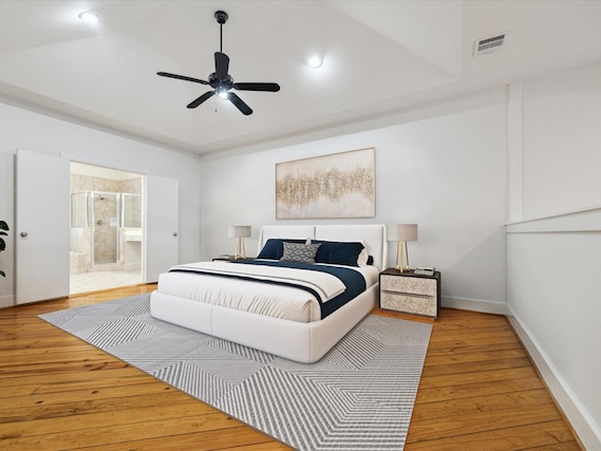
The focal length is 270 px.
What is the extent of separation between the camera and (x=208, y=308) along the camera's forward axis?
2.42 metres

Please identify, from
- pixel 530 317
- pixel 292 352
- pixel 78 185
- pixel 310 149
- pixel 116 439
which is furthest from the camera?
pixel 78 185

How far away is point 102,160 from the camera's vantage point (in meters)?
4.26

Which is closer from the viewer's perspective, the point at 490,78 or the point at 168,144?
the point at 490,78

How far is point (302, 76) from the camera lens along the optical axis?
11.9ft

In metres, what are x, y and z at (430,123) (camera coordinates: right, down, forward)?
(1.71, -1.36, 3.67)

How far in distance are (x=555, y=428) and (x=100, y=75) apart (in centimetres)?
533

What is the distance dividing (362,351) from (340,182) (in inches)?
104

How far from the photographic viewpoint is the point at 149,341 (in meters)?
2.32

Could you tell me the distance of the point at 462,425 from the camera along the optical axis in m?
1.41

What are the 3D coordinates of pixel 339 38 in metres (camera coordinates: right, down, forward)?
(0.44, -2.14, 3.13)

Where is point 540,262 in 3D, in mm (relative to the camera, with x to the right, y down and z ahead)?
(1777, 275, 2098)

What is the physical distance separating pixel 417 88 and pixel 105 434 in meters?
4.11

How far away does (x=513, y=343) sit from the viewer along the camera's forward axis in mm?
2421

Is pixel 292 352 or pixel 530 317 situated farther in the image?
pixel 530 317

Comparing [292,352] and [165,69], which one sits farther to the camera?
[165,69]

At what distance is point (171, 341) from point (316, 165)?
323 cm

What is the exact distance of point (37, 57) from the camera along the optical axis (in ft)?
9.95

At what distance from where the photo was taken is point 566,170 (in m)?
2.97

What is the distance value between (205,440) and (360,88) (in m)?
3.83

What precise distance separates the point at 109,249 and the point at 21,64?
4733 millimetres

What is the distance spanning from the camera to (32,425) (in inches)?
51.9

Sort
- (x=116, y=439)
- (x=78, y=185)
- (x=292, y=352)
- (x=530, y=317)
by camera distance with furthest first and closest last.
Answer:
1. (x=78, y=185)
2. (x=530, y=317)
3. (x=292, y=352)
4. (x=116, y=439)
